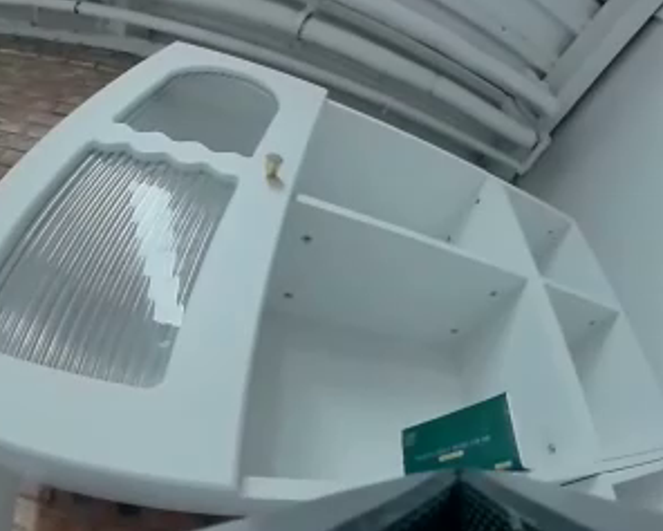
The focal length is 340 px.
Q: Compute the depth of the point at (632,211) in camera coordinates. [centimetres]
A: Around 86.3 cm
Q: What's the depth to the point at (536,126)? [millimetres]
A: Around 1249 mm
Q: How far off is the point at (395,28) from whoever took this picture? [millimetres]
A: Around 1047 mm
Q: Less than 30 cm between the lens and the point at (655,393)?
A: No
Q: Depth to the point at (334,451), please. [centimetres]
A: Around 47.0 cm
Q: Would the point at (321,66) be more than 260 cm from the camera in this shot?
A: No
